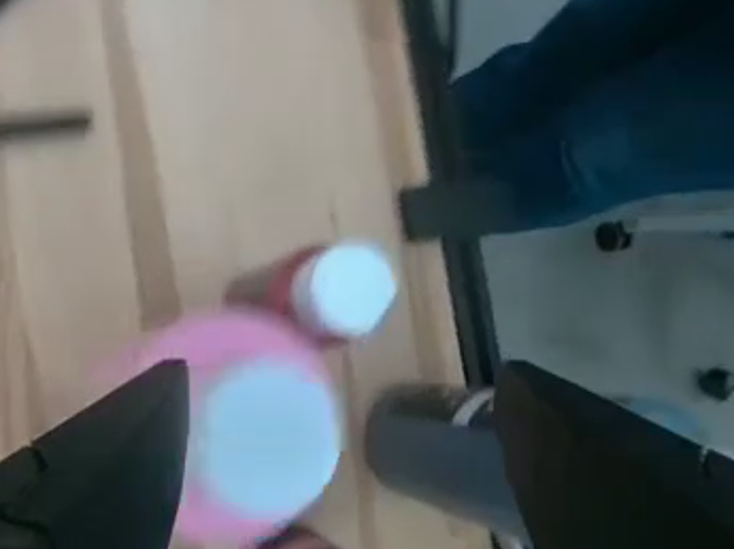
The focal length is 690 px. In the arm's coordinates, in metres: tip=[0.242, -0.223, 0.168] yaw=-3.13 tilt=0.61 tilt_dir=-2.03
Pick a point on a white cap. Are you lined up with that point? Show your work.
White cap: pixel (264, 430)
Going straight down, the gripper lands at: (317, 384)
Gap right in the image ≈ -0.010 m
Gap up in the image ≈ -0.008 m
Image right, in the arm's axes = (cos(yaw), sin(yaw)) = (cos(-3.13), sin(-3.13)) = (-1.000, -0.012)
Image up, in the arm's axes = (-sin(yaw), cos(yaw)) = (0.012, -1.000)
Move = gap right × image right + gap up × image up = -0.010 × (-1.000, -0.012) + (-0.008) × (0.012, -1.000) = (0.010, 0.008) m
New position = tip + move = (0.242, -0.223) + (0.010, 0.008) = (0.252, -0.215) m
Distance to move = √(0.010² + 0.008²) = 0.013 m
Lined up (within 0.02 m)? 0.013 < 0.02, so yes
